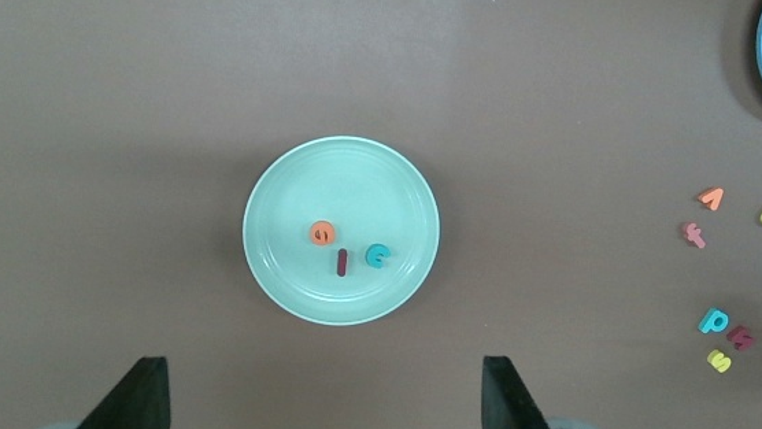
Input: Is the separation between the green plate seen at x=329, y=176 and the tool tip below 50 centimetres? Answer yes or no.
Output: Yes.
